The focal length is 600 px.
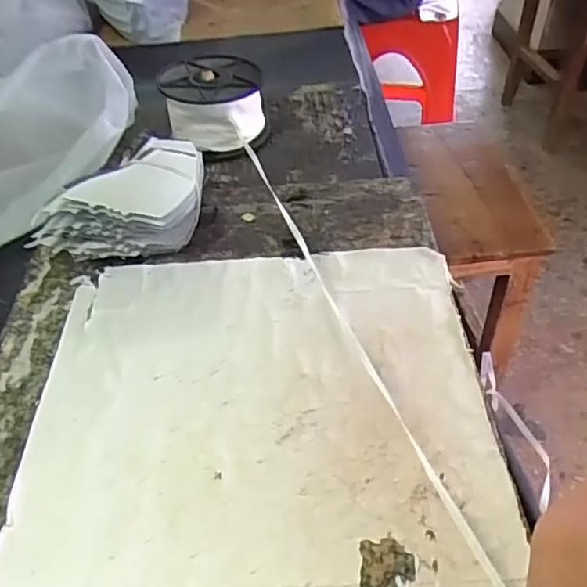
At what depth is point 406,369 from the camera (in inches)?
14.01

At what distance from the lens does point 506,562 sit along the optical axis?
0.906 ft

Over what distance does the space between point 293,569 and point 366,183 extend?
31.1 centimetres

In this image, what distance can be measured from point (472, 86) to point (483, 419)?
216.9 centimetres

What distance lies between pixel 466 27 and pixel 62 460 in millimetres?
2635

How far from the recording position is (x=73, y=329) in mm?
388

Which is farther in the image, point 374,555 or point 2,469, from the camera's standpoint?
point 2,469

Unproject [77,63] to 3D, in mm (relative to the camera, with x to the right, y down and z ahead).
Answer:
(-166, -177, 460)

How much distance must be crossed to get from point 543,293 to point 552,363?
203 millimetres

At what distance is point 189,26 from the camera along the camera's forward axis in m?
0.796

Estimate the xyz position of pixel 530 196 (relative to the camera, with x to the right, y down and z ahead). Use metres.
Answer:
(0.667, -0.275, 1.689)

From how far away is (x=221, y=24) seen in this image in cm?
78.5

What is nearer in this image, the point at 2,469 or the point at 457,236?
the point at 2,469

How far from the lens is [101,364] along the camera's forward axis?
0.367 m

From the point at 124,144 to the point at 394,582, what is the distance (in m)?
0.454

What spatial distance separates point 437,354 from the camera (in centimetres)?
36.1

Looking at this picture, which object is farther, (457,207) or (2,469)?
(457,207)

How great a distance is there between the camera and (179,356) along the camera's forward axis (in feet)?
1.212

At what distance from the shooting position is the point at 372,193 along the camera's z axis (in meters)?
0.484

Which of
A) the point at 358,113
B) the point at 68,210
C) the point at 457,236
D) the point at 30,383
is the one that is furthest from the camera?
the point at 457,236

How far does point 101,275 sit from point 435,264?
0.237 m

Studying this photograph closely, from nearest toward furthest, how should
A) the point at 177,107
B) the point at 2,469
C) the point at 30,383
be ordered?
1. the point at 2,469
2. the point at 30,383
3. the point at 177,107

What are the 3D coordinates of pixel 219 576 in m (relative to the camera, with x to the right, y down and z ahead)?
(-0.034, 0.131, 0.277)
